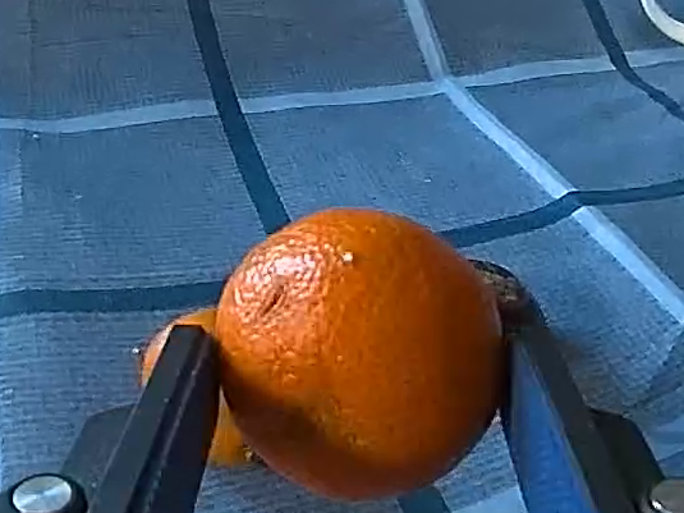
Query: For the orange and the checked tablecloth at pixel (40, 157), which is farther from the camera?
Result: The checked tablecloth is the more distant one.
Query: To grasp the orange, what opening width is needed?
Result: Around 0.042 meters, I'd say.
